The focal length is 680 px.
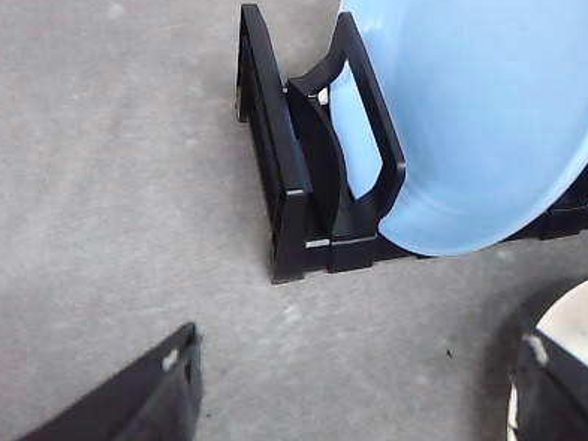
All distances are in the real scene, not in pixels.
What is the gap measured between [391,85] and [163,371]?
11.63 inches

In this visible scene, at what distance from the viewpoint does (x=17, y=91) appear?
404 millimetres

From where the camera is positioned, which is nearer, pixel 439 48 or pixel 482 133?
pixel 482 133

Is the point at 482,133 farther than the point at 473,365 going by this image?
No

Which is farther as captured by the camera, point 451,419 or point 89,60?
point 89,60

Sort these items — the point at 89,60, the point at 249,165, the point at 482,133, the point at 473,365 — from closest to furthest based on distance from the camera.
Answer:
1. the point at 482,133
2. the point at 473,365
3. the point at 249,165
4. the point at 89,60

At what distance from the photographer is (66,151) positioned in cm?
38.4

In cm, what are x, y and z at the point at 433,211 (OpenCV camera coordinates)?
(6.9, -0.4, 33.4)

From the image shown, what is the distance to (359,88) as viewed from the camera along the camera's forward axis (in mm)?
338

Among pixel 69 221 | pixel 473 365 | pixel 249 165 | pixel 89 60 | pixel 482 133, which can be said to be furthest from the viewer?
pixel 89 60

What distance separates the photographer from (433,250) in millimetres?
309

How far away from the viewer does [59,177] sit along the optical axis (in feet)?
1.23

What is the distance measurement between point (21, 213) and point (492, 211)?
235 mm

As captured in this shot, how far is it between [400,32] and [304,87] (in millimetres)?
62

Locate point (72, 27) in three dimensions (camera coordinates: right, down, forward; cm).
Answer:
(-13.8, -12.1, 43.5)

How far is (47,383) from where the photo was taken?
12.49 inches

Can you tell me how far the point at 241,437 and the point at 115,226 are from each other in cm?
12.6

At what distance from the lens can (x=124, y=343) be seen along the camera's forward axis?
330mm

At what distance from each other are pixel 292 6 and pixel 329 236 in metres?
0.20

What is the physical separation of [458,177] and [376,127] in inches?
1.89

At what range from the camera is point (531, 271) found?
37.0cm

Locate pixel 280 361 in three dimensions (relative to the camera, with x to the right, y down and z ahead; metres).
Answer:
(-0.006, 0.067, 0.331)

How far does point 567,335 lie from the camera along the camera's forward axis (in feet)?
1.09
